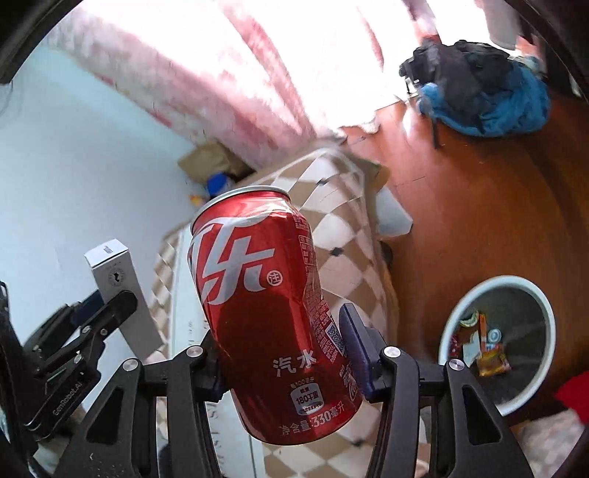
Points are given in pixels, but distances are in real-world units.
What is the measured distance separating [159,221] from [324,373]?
1104 millimetres

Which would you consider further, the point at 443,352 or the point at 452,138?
the point at 452,138

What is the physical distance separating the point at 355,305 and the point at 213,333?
0.684 ft

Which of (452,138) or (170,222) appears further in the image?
(170,222)

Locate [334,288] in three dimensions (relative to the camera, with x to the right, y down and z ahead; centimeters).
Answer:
(5.1, 4.7, 27.0)

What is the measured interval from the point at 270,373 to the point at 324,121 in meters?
0.99

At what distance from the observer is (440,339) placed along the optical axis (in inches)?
19.73

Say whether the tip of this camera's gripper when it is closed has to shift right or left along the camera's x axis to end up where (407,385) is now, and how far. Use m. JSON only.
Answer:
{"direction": "right", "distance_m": 0.035}

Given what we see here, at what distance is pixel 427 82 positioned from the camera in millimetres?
574

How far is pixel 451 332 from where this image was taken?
0.29m

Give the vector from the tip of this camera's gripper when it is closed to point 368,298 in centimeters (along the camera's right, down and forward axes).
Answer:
(9.7, 2.6, 14.8)

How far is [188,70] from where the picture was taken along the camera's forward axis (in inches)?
21.68

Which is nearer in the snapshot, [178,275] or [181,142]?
[178,275]

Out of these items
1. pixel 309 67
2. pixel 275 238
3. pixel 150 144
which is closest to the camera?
pixel 275 238

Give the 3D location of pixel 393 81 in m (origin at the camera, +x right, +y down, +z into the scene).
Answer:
(0.447, -0.747, 0.725)

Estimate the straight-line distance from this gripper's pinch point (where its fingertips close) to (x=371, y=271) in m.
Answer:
0.22

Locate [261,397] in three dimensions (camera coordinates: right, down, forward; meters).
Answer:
(-0.011, 0.054, 0.071)

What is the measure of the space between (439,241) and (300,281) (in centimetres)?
68.3

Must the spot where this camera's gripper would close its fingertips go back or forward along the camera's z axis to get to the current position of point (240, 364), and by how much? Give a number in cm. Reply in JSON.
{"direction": "back", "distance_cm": 5.5}

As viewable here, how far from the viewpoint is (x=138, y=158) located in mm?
887

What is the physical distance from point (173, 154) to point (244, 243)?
1.31m

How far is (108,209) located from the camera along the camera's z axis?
723mm

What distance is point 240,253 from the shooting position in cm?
7.9

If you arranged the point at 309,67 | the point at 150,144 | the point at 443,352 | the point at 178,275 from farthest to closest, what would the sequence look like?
the point at 150,144
the point at 309,67
the point at 178,275
the point at 443,352

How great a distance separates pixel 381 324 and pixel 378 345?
0.24m

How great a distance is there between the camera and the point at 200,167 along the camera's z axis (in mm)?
1112

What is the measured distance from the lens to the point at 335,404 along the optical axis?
0.238ft
